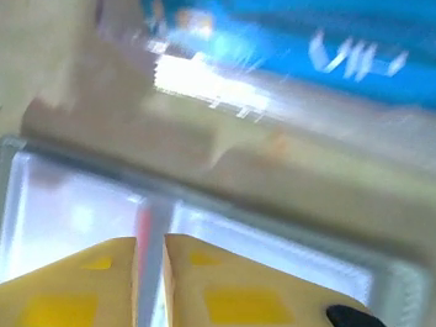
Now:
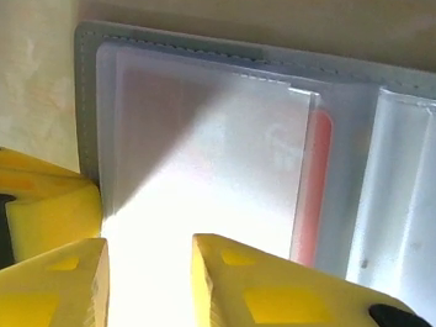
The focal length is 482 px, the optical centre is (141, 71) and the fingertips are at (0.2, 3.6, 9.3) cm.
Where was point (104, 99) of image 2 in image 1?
[14, 189]
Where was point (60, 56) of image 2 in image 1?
out of view
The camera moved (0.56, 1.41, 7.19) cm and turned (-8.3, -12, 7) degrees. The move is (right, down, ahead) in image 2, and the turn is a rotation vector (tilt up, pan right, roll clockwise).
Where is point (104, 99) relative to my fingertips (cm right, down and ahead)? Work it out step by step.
Match in image 1: (14, 189)
Lens distortion: small
Without the rotation = (14, 189) rotated by (8.3, 12, -7) degrees = (130, 122)
Parallax in x = 130 − 104 = 26 px
Pixels from centre = 130 − 141 = -11 px
Depth = (focal length × move right − pixels from centre × move ahead) ÷ parallax = (482 × 0.56 − (-11) × 7.19) ÷ 26 = (269.92 − (-79.09)) ÷ 26 = 349.01 ÷ 26 = 13.4 cm
Right of the camera = (x − centre x) × depth ÷ focal length = (104 − 141) × 13.4 ÷ 482 = -1.0 cm
Down from the camera = (y − centre y) × depth ÷ focal length = (99 − 71) × 13.4 ÷ 482 = 0.8 cm
Offset = (right, down, depth) − fingertips = (-1.0, 0.8, 13.4) − (0.2, 3.6, 9.3) = (-1.2, -2.8, 4.1) cm
Would the fingertips close on that exact spot? no
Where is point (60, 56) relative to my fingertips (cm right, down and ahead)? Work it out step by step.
Match in image 1: out of view, so can't triangulate
Depth by eye ≈ 15.7 cm
Right of the camera = (x − centre x) × depth ÷ focal length = (60 − 141) × 15.7 ÷ 482 = -2.6 cm
Down from the camera = (y − centre y) × depth ÷ focal length = (56 − 71) × 15.7 ÷ 482 = -0.5 cm
Offset = (right, down, depth) − fingertips = (-2.6, -0.5, 15.7) − (0.2, 3.6, 9.3) = (-2.8, -4.1, 6.4) cm
Would the fingertips close on that exact spot? no
